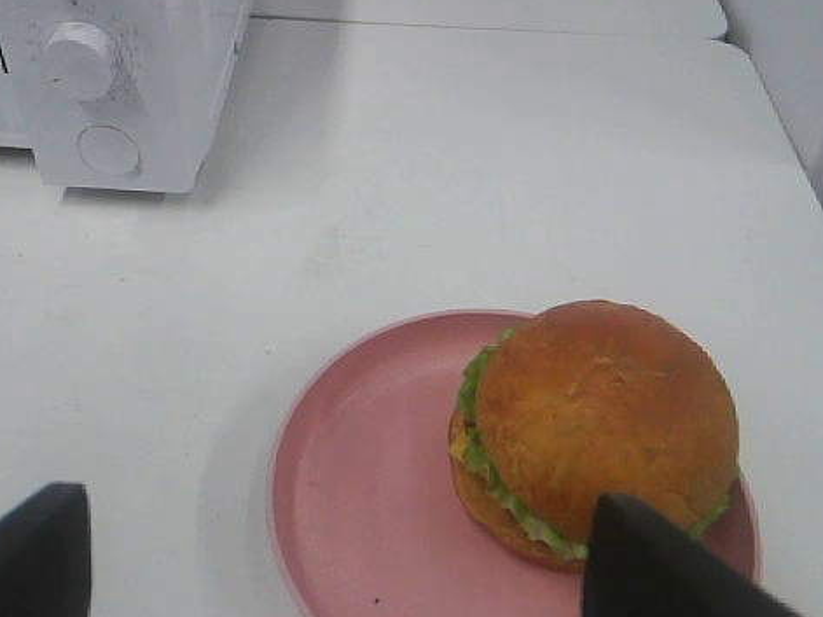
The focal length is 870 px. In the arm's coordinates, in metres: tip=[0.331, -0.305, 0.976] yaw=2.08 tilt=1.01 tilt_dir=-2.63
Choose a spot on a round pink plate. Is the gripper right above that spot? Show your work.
Round pink plate: pixel (366, 547)
Spot straight below the gripper: below the picture
Error right in the picture ≈ 0.012 m
Error up in the picture ≈ 0.104 m
Picture right, in the arm's axes = (cos(yaw), sin(yaw)) = (cos(2.08), sin(2.08)) = (-0.487, 0.873)
Picture up, in the arm's axes = (-sin(yaw), cos(yaw)) = (-0.873, -0.487)
Move = error right × picture right + error up × picture up = 0.012 × (-0.487, 0.873) + 0.104 × (-0.873, -0.487) = (-0.097, -0.040) m
Goal = tip + move = (0.331, -0.305) + (-0.097, -0.040) = (0.234, -0.345) m
Length of the move = √((-0.097)² + (-0.040)²) = 0.105 m
Lined up (within 0.02 m)? 0.105 ≥ 0.02, so no
